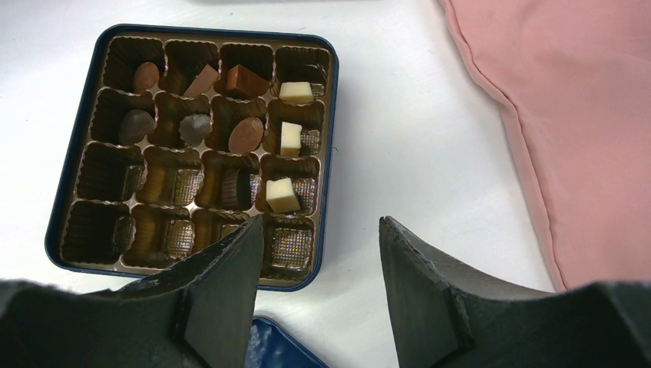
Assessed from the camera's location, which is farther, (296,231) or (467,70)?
(467,70)

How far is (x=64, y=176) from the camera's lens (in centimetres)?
22.7

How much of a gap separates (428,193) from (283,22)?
0.208 metres

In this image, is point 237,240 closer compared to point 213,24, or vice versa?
point 237,240

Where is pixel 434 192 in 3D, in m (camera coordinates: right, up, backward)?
(0.093, -0.006, -0.278)

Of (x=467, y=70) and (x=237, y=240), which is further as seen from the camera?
(x=467, y=70)

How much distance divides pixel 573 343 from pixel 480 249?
9.89 inches

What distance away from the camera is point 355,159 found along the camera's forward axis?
285 millimetres

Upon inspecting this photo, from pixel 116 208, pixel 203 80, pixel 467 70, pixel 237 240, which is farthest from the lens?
pixel 467 70

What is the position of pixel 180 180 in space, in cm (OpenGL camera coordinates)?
(-11.9, 0.4, -27.5)

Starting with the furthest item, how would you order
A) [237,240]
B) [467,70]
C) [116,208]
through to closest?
[467,70] → [116,208] → [237,240]

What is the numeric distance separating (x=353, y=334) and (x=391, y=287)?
6.24 inches

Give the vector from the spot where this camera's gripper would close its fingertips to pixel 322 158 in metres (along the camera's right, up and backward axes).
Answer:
(0.000, 0.035, -0.079)

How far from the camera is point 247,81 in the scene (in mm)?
264

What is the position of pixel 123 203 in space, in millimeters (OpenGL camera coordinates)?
(-141, -13, -232)

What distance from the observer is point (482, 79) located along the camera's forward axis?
0.276 metres

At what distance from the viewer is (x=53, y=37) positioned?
0.315 m

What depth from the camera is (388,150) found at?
286 mm

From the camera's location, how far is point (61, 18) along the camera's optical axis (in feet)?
1.048

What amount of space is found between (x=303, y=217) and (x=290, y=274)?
5.6 cm

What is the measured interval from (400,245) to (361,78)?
22.7 cm

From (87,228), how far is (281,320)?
0.522 ft

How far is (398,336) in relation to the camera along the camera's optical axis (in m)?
0.112

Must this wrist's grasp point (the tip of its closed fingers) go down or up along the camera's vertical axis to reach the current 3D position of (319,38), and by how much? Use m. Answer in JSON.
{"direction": "up", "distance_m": 0.124}

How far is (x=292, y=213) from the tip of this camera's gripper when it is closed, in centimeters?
11.0

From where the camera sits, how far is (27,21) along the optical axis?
1.047ft

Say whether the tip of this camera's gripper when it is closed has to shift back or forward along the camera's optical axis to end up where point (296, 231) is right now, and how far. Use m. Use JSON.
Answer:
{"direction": "forward", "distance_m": 0.116}
